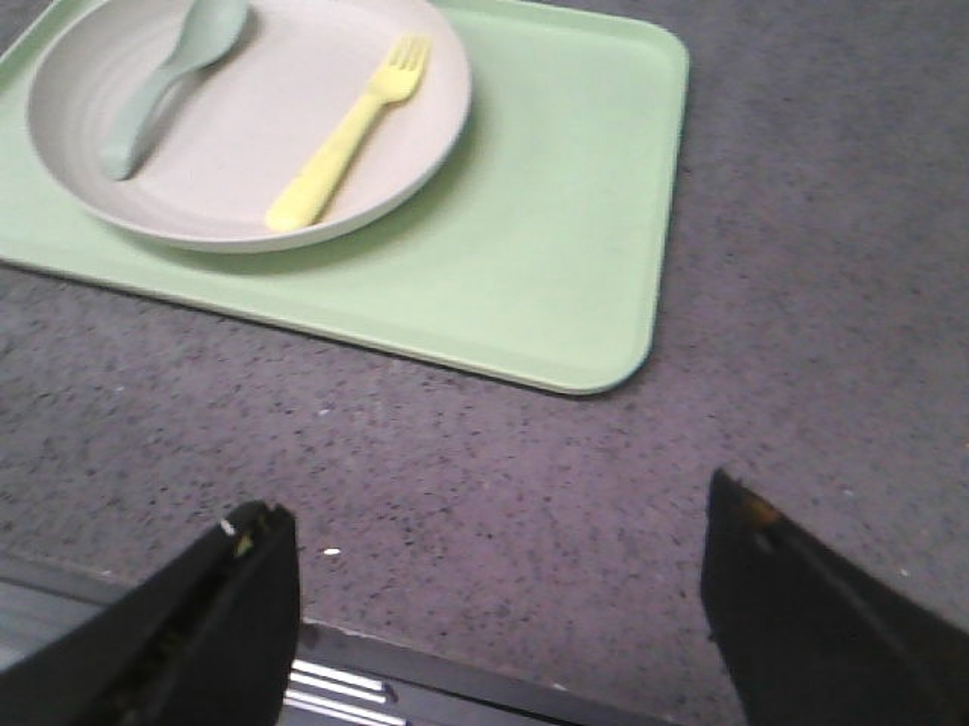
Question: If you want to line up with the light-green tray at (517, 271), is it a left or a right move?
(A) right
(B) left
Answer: A

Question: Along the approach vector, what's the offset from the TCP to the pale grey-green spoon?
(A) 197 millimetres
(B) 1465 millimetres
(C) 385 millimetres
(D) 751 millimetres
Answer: C

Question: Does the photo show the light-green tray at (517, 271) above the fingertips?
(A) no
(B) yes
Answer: B

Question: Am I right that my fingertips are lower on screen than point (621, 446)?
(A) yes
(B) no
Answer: A

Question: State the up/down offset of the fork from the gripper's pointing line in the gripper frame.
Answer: 6 millimetres up.

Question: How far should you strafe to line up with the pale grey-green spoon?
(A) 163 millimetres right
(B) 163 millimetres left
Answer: B

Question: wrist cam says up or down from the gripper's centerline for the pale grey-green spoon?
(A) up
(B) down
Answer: A

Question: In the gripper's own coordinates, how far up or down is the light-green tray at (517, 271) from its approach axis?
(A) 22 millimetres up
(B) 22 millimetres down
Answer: B

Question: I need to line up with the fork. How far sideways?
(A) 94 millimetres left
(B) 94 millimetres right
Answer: A

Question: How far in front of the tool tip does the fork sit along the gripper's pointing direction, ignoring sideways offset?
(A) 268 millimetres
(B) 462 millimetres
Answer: A

